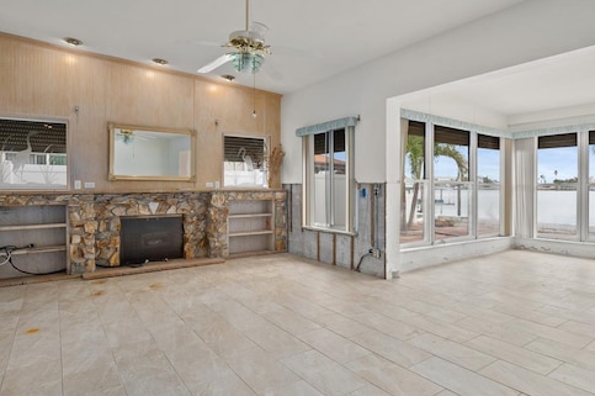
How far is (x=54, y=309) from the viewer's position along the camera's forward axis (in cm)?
410

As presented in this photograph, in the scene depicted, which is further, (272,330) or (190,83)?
(190,83)

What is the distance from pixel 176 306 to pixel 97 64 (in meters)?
4.00

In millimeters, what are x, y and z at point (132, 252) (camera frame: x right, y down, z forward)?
(-2714, 903, 6099)

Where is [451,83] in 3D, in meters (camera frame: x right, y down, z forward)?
(1.93, -1.43, 4.27)

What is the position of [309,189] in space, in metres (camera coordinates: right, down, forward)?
(0.27, -0.17, 6.90)

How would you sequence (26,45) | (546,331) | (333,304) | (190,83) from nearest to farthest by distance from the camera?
(546,331), (333,304), (26,45), (190,83)

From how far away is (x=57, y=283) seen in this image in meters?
5.18

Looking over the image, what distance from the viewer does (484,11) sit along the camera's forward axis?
12.3 ft

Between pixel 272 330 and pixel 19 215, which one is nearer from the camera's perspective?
pixel 272 330

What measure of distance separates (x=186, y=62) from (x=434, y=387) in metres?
5.57

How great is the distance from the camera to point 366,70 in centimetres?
547

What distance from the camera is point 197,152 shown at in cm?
653

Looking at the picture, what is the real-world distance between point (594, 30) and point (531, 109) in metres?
4.90

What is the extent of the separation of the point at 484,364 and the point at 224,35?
15.3 ft

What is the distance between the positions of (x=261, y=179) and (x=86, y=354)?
4.72m

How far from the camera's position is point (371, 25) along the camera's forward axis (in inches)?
167

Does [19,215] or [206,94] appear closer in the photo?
[19,215]

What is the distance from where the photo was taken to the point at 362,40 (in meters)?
4.66

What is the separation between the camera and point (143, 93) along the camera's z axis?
19.9 ft

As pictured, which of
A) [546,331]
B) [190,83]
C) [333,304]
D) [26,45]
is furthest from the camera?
[190,83]

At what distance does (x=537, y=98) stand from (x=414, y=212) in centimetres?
332

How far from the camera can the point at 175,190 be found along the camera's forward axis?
627 centimetres
